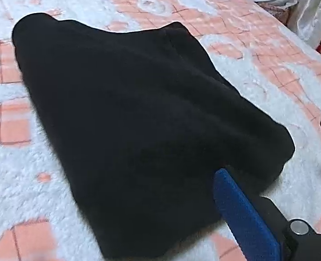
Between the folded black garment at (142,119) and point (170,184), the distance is 2.0 inches.
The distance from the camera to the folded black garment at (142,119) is 7.6 inches.
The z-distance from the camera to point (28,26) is 9.5 inches.
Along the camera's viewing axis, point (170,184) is 7.1 inches out.
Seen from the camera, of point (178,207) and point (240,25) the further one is point (240,25).
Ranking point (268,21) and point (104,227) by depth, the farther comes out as point (268,21).
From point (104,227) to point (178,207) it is 1.9 inches.
